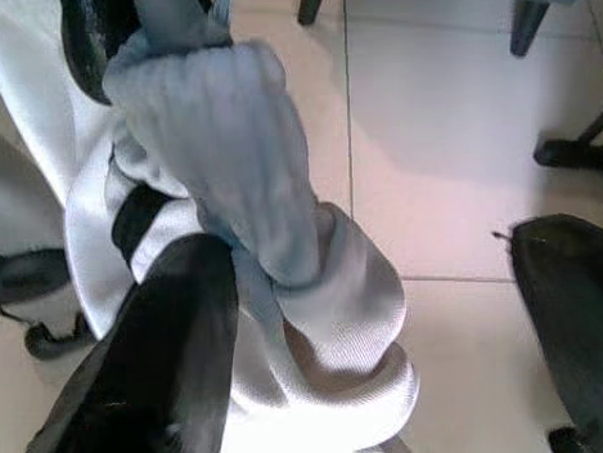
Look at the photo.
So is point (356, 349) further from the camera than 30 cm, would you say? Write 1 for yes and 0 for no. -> 0
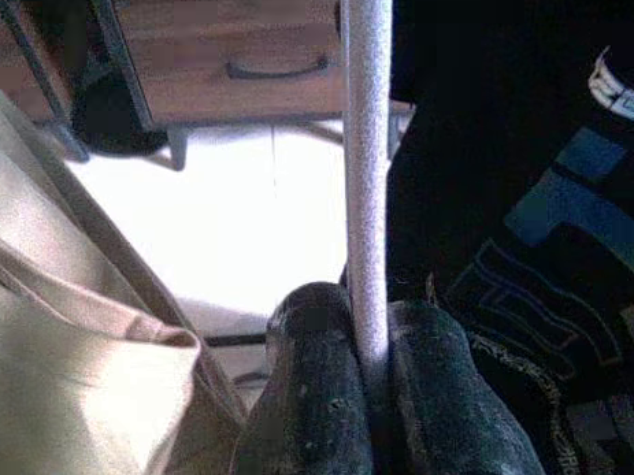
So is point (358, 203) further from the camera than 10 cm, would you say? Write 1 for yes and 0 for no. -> 0
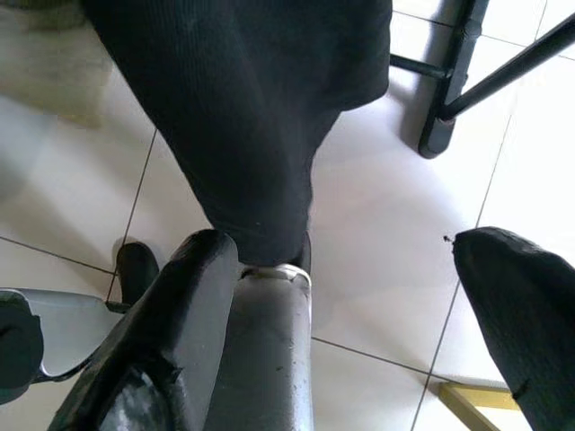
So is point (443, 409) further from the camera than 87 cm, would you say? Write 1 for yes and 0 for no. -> 0
